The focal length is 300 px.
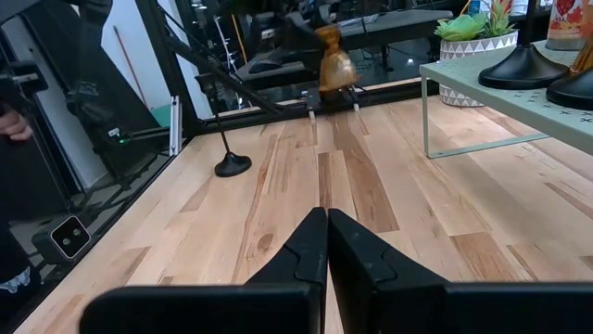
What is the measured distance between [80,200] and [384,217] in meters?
3.413

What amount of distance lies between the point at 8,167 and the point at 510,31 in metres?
3.282

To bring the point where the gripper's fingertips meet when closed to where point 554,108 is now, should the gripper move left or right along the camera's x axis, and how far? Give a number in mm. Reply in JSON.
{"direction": "right", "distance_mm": 172}

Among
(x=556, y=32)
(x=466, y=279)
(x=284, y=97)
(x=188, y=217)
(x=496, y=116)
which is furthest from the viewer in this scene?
(x=284, y=97)

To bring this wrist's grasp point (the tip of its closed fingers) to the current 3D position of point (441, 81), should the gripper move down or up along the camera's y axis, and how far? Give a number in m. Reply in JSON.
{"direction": "up", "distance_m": 0.122}

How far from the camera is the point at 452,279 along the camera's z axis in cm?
26.6

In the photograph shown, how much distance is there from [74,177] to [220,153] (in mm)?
3014

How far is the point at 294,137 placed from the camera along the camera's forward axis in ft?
2.133

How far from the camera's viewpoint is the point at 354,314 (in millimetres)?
72

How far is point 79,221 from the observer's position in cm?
40.7

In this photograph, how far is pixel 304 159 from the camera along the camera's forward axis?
0.546 metres

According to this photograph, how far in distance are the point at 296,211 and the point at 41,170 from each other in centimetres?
304.3

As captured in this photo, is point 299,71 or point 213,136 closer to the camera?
point 213,136

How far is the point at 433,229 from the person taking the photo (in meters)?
0.327

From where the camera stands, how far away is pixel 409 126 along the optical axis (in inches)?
23.02

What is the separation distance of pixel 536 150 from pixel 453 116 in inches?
7.32

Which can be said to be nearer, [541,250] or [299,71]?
[541,250]

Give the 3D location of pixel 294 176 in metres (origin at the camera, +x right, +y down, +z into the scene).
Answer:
(-0.015, 0.014, 0.491)

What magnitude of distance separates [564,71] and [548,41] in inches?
5.88

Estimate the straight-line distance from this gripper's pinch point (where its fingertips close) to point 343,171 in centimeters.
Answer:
37.1

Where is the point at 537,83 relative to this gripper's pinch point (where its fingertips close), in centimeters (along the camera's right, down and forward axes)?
(18.7, -8.9, 14.1)

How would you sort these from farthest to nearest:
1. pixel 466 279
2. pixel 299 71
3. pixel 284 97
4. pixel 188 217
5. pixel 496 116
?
pixel 299 71 > pixel 284 97 > pixel 496 116 > pixel 188 217 > pixel 466 279

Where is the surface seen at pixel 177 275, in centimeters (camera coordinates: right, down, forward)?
(-14.2, 12.1, 33.8)

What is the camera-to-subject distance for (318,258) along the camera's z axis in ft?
0.223

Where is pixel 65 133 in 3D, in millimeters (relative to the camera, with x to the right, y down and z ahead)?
(-2287, -333, 2858)

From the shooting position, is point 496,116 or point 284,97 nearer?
point 496,116

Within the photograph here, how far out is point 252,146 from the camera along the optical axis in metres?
0.653
